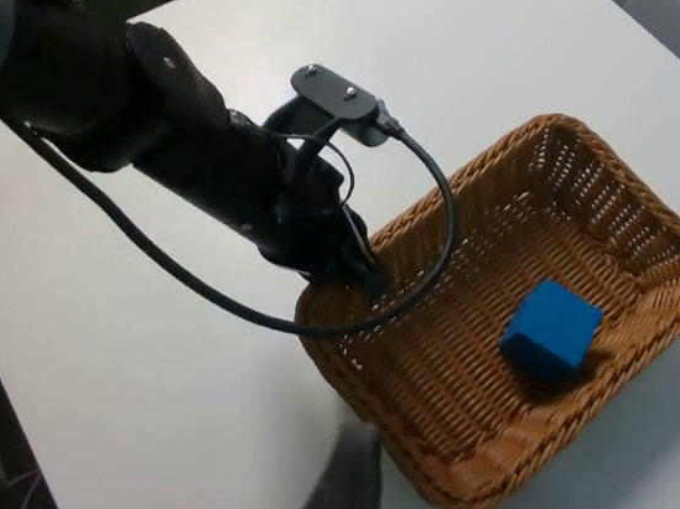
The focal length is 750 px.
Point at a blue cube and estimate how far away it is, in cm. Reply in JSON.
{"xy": [553, 328], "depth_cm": 55.2}
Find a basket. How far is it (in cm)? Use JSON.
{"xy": [652, 203], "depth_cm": 60.4}
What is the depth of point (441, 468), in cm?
52.3
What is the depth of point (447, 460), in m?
0.561
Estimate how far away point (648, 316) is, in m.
0.576
